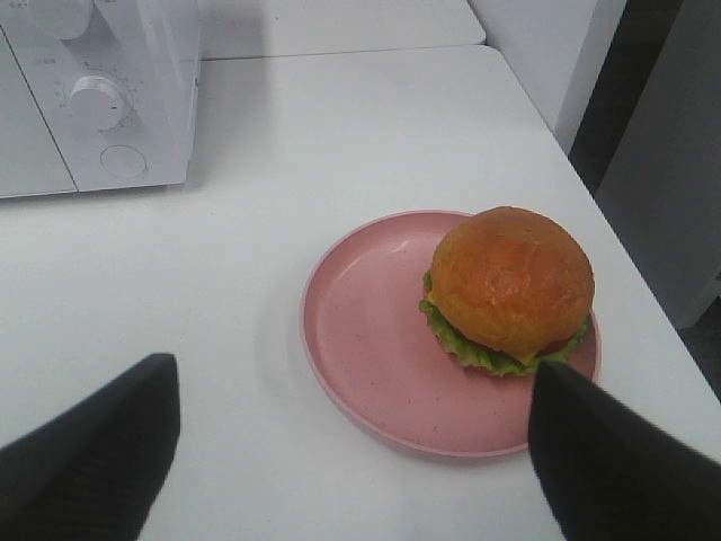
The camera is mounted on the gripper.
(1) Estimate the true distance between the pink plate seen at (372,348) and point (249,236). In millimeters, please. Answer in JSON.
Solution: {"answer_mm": 151}
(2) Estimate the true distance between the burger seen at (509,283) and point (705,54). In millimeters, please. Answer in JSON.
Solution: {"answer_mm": 959}
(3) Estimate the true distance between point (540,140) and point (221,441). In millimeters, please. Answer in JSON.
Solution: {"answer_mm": 398}
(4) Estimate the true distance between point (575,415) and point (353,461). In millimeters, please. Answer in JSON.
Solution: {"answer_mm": 258}
